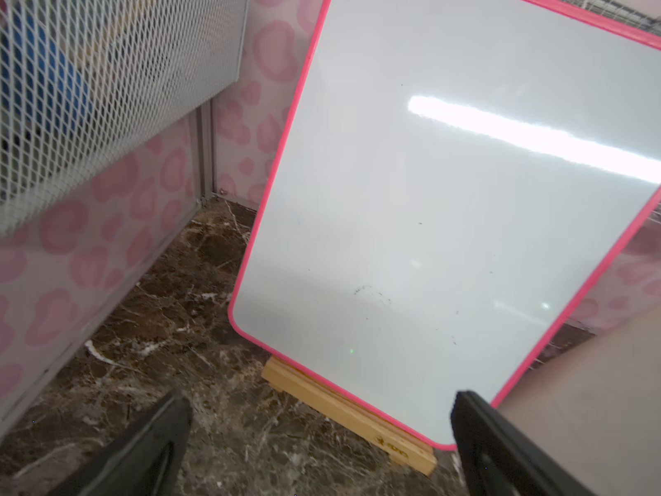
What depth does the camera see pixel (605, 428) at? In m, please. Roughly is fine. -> Roughly 0.23 m from the viewpoint.
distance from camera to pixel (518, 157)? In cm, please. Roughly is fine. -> It's 21 cm away.
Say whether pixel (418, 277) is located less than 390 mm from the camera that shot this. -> yes
